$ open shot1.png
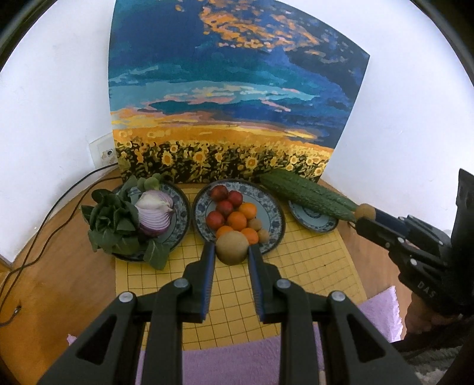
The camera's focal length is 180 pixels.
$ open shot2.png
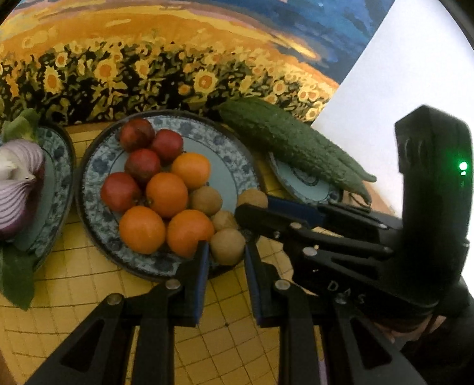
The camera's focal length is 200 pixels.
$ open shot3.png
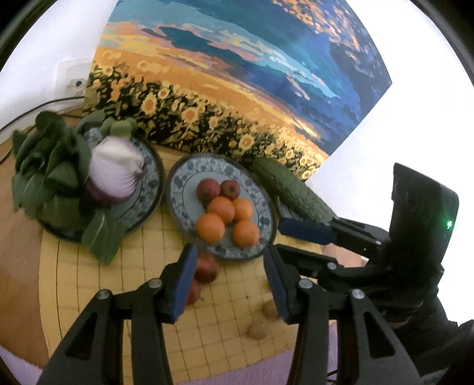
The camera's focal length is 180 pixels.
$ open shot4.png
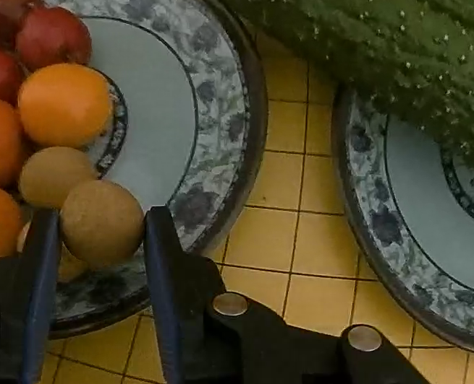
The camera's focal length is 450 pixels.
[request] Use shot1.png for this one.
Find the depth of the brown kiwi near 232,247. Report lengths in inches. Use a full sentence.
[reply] As far as I can tell, the brown kiwi near 232,247 is 4.6 in from the camera.
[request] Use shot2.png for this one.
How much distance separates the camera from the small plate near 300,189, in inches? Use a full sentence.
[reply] The distance between the lens and the small plate near 300,189 is 9.6 in.
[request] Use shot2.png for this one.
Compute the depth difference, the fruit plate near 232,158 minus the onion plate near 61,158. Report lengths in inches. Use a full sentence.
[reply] Behind the onion plate near 61,158, at a greater camera distance, sits the fruit plate near 232,158, by 3.4 in.
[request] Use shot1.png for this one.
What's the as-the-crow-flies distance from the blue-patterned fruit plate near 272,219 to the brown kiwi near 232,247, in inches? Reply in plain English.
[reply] Straight-line distance, the blue-patterned fruit plate near 272,219 to the brown kiwi near 232,247: 9.9 in.
